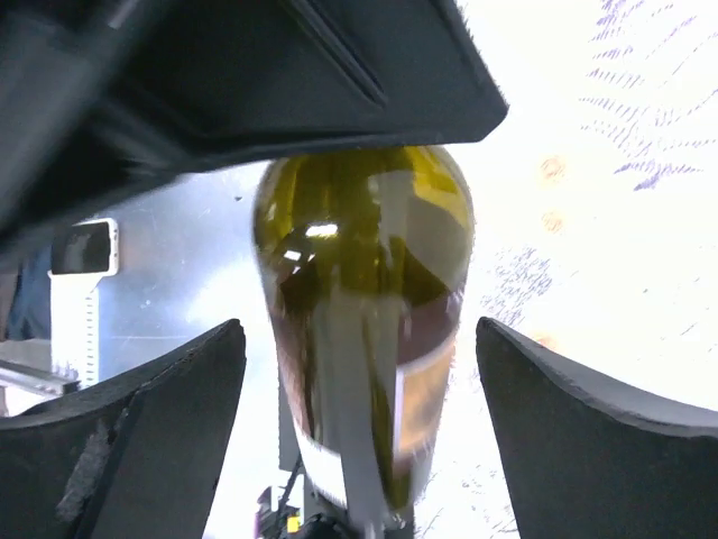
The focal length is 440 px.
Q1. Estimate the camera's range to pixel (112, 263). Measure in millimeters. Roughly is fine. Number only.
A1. 616

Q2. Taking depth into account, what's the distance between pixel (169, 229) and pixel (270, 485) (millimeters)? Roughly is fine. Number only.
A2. 339

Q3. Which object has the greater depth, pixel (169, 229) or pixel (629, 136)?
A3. pixel (169, 229)

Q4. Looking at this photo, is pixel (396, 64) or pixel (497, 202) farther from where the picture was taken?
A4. pixel (497, 202)

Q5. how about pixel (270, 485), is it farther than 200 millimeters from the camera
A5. yes

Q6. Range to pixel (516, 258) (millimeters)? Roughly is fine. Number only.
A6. 367

